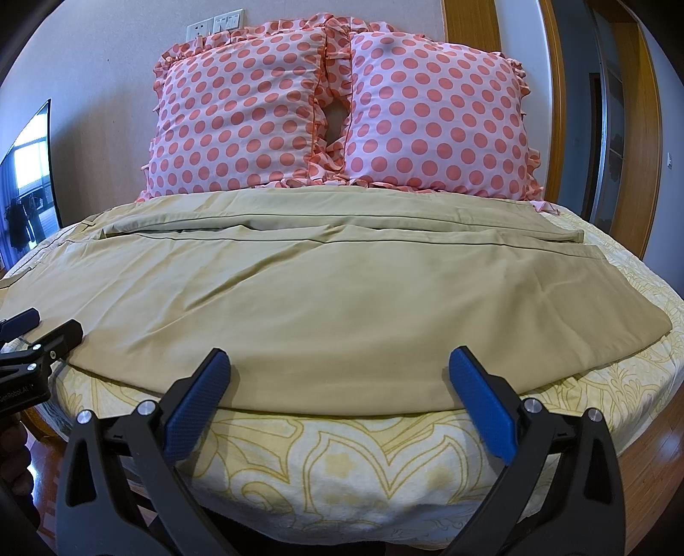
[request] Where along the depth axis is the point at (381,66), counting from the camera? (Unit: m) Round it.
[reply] 0.37 metres
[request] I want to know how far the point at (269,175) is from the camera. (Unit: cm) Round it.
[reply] 45 centimetres
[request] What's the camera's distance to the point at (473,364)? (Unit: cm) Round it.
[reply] 9 centimetres
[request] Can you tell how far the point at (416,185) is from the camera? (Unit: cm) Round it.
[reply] 43 centimetres
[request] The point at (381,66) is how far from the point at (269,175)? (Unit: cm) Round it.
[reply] 31 centimetres
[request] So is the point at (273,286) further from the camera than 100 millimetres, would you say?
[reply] Yes
